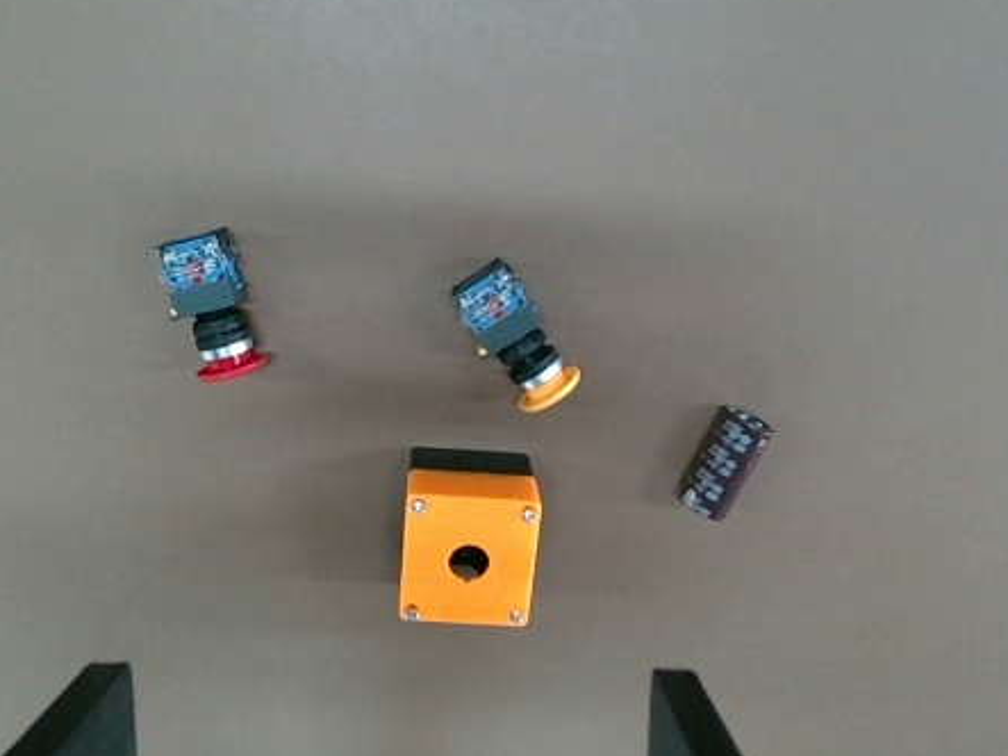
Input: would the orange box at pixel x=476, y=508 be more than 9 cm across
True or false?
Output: False.
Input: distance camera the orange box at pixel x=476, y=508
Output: The depth is 18.5 in.
